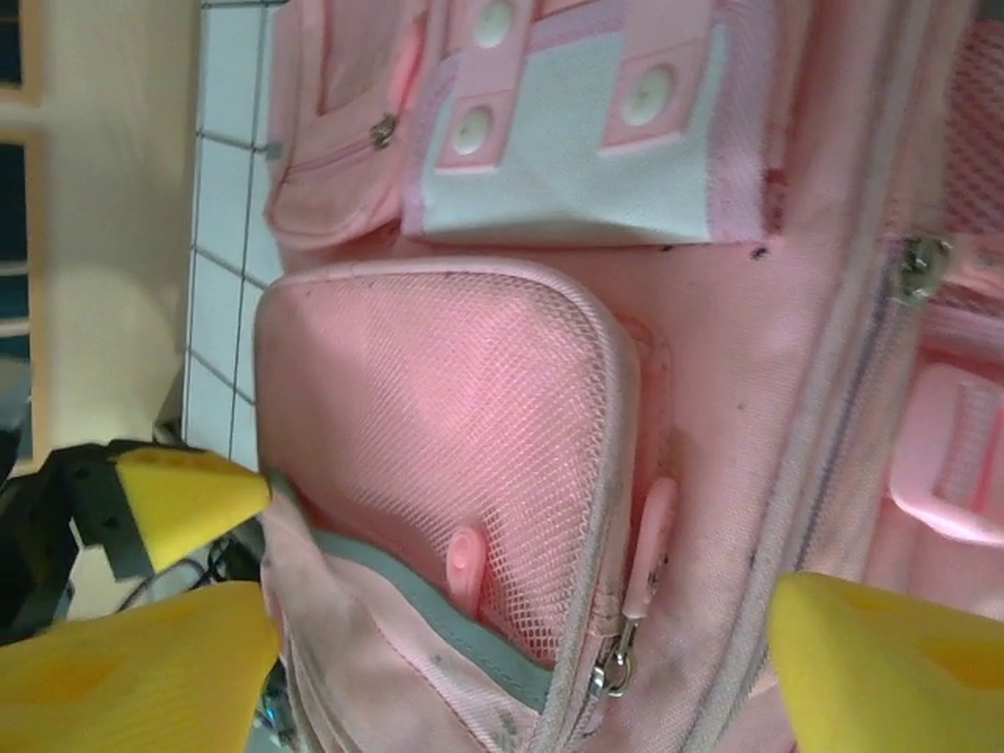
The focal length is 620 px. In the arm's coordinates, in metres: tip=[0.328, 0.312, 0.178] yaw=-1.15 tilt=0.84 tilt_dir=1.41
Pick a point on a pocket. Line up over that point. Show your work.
Pocket: at (607, 132)
Spot straight below the gripper: (706, 523)
Error right in the image ≈ -0.026 m
Error up in the image ≈ 0.095 m
Image right, in the arm's axes = (cos(yaw), sin(yaw)) = (cos(-1.15), sin(-1.15)) = (0.408, -0.913)
Image up, in the arm's axes = (-sin(yaw), cos(yaw)) = (0.913, 0.408)
Move = error right × image right + error up × image up = -0.026 × (0.408, -0.913) + 0.095 × (0.913, 0.408) = (0.076, 0.062) m
Goal = tip + move = (0.328, 0.312) + (0.076, 0.062) = (0.404, 0.374) m
Length of the move = √(0.076² + 0.062²) = 0.098 m
Lined up to begin with (within 0.02 m)? 0.098 ≥ 0.02, so no
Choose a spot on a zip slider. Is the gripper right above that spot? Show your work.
Zip slider: at (615, 667)
Spot straight below the gripper: (706, 523)
Error right in the image ≈ -0.018 m
Error up in the image ≈ -0.036 m
Image right, in the arm's axes = (cos(yaw), sin(yaw)) = (cos(-1.15), sin(-1.15)) = (0.408, -0.913)
Image up, in the arm's axes = (-sin(yaw), cos(yaw)) = (0.913, 0.408)
Move = error right × image right + error up × image up = -0.018 × (0.408, -0.913) + (-0.036) × (0.913, 0.408) = (-0.040, 0.002) m
Goal = tip + move = (0.328, 0.312) + (-0.040, 0.002) = (0.288, 0.314) m
Length of the move = √((-0.040)² + 0.002²) = 0.040 m
Lined up (within 0.02 m)? 0.040 ≥ 0.02, so no
